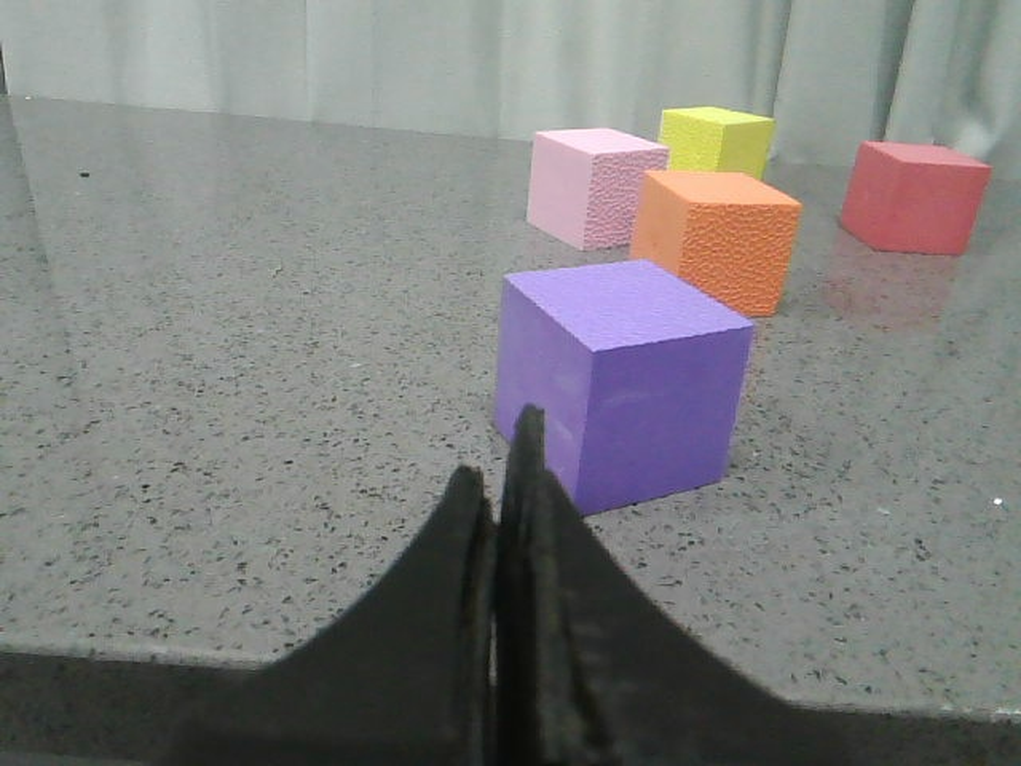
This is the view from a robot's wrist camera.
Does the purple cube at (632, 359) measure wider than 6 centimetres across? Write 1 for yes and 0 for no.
1

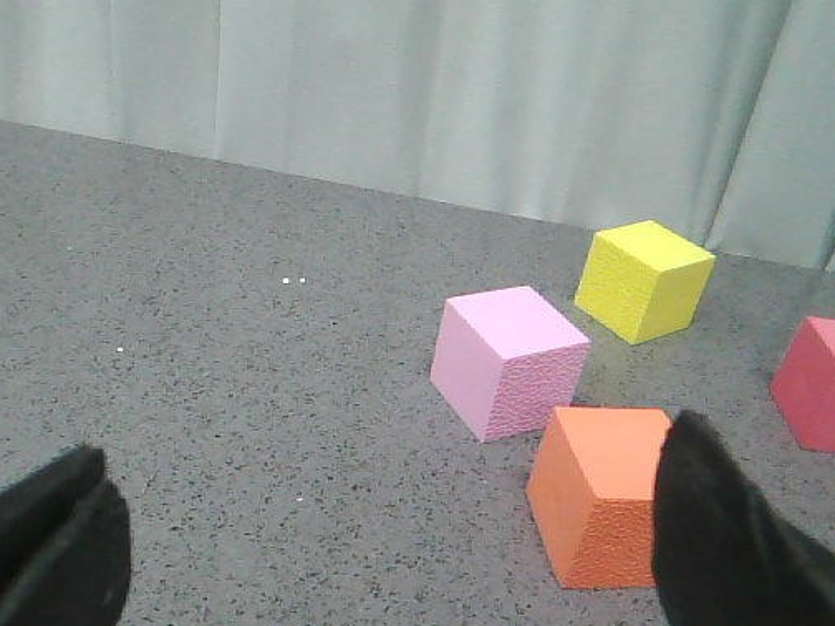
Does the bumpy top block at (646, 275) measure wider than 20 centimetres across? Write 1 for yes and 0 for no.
0

